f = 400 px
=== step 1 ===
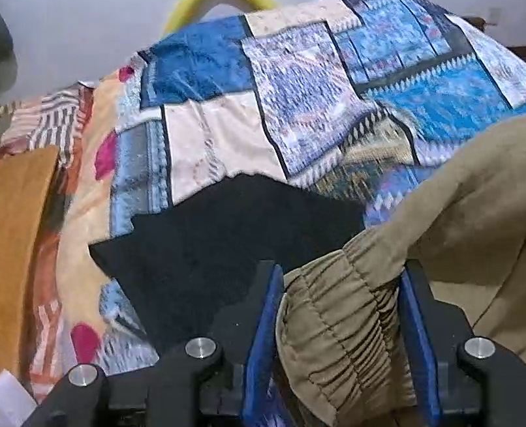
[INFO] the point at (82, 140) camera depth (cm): 78.3
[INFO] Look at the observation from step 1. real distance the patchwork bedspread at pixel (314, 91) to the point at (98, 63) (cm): 114.8
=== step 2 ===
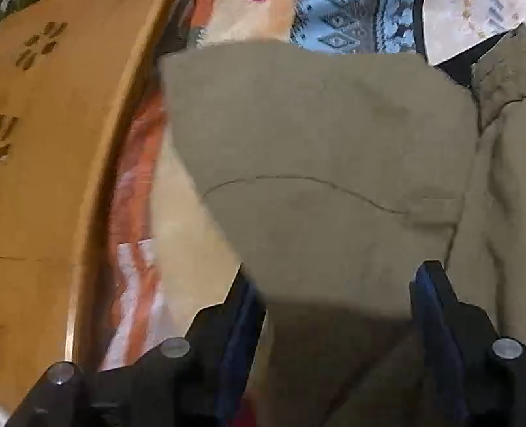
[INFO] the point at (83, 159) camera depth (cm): 27.7
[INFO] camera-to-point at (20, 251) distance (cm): 26.2
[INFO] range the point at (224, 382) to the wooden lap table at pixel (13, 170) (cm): 31.4
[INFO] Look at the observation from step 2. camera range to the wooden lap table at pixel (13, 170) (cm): 30.1
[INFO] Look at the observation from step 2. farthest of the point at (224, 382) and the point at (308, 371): point at (308, 371)
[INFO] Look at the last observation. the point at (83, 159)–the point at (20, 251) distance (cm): 8.5
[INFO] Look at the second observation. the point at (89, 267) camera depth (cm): 25.4
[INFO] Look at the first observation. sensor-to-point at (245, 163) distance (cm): 59.4
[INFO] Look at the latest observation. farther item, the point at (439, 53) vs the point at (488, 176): point at (439, 53)
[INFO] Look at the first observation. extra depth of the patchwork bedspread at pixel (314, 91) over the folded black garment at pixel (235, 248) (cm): 21.2
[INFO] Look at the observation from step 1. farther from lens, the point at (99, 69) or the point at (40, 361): point at (99, 69)
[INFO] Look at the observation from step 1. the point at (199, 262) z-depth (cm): 43.2
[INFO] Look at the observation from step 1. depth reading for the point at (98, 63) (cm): 143.3
